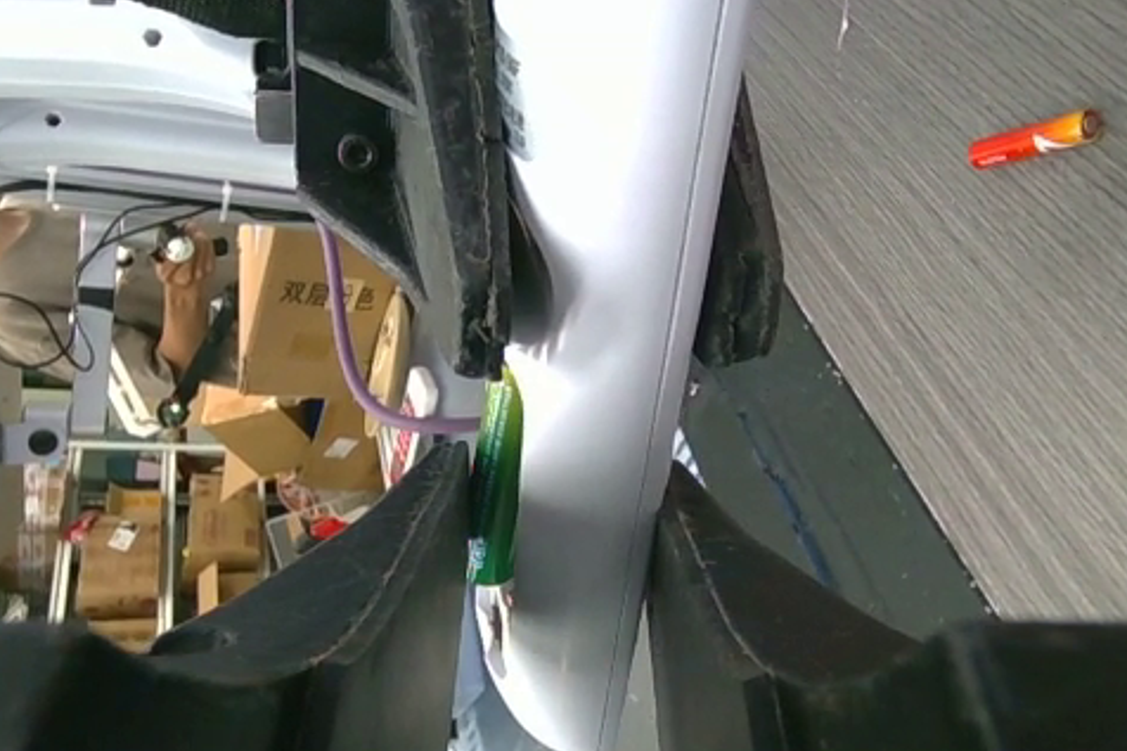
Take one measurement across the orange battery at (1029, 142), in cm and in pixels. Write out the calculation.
True size ≈ 4.2 cm
Opposite edges: (972, 159), (1101, 121)
Size in pixels = √((1101 − 972)² + (159 − 121)²) = 134 px
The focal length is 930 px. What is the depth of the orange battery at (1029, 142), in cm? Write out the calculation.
Distance from the camera = focal length × true size / size in pixels = 930 × 4.2 / 134 = 29.1 cm
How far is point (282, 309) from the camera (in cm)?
98.5
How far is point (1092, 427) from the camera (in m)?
0.279
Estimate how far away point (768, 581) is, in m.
0.088
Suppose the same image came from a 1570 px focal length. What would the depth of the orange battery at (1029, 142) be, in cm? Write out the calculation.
Distance from the camera = focal length × true size / size in pixels = 1570 × 4.2 / 134 = 49.2 cm
